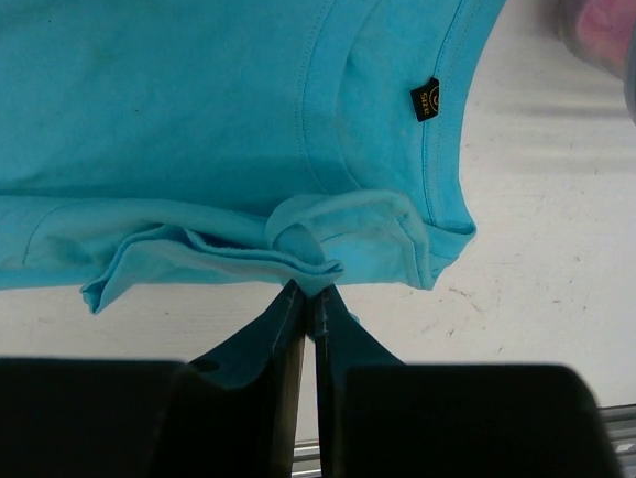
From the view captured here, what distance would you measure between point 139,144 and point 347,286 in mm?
144

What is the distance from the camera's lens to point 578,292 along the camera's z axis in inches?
12.29

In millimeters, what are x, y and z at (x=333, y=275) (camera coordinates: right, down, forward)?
(5, 12, 145)

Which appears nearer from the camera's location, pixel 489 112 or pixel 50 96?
pixel 50 96

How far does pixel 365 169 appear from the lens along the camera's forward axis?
0.762 ft

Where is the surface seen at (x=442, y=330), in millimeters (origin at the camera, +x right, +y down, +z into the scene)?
(90, 66, 308)

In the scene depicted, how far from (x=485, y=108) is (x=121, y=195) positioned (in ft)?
0.643

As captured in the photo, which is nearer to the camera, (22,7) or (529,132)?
(22,7)

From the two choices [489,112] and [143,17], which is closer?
[143,17]

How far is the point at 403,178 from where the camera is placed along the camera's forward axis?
0.239m

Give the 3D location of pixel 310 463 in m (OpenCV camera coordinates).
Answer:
(-0.006, 0.191, 0.366)

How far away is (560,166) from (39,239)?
29.0 centimetres

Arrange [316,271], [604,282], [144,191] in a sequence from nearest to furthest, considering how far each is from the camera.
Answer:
[316,271], [144,191], [604,282]

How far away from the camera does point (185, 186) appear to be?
0.728 ft

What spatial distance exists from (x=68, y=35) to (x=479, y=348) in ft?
1.039

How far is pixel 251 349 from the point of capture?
0.285ft

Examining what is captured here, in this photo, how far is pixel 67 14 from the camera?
0.178 m

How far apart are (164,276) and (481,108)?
195mm

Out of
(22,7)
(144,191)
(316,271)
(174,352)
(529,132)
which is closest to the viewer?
(316,271)

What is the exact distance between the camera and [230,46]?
194 mm

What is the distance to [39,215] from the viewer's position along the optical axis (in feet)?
0.682

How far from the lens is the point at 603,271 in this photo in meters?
0.306
